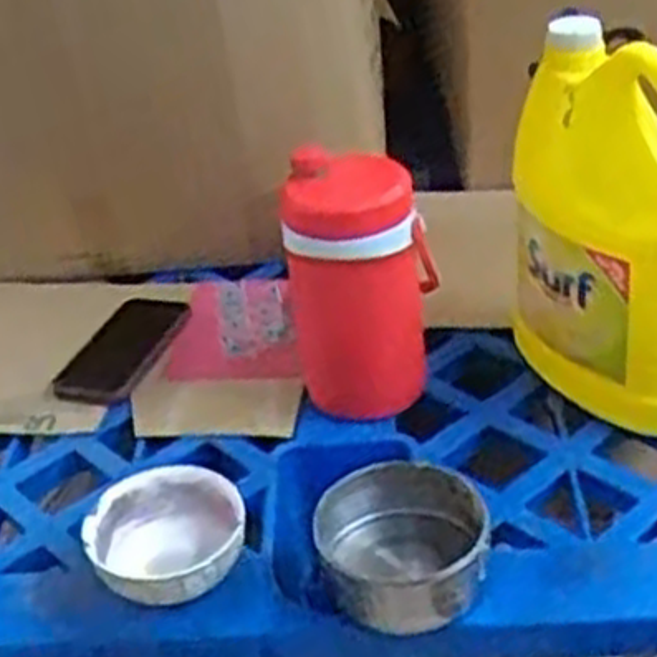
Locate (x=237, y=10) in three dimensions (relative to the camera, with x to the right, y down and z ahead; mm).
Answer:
(-90, -316, 1156)

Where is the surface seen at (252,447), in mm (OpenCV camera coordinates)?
(-65, 101, 1015)

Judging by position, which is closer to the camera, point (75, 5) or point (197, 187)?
point (75, 5)

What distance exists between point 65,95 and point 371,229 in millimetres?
434

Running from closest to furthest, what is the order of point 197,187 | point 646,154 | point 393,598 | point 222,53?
point 393,598 → point 646,154 → point 222,53 → point 197,187

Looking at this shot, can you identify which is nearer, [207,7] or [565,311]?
[565,311]

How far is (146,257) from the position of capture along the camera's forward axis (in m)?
1.375

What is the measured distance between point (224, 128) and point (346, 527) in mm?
536

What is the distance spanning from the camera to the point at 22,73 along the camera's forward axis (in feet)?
3.833

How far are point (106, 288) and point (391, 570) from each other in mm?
505

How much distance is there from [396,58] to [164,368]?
0.432 m

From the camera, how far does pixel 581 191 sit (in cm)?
90.8

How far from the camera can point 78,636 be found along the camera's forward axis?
0.858m

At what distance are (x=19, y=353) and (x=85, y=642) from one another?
1.287 feet

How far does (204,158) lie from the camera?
1.298m

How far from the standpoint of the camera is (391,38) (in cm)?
127.2

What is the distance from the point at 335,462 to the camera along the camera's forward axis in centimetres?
101.9

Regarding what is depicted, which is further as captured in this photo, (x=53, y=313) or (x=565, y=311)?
(x=53, y=313)

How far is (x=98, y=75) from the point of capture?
3.855ft

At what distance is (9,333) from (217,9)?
1.268ft

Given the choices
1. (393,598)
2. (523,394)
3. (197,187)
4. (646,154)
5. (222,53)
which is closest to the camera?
(393,598)

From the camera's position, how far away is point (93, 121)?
122.7cm

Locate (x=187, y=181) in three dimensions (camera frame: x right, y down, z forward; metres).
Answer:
(-0.156, -0.163, 1.301)
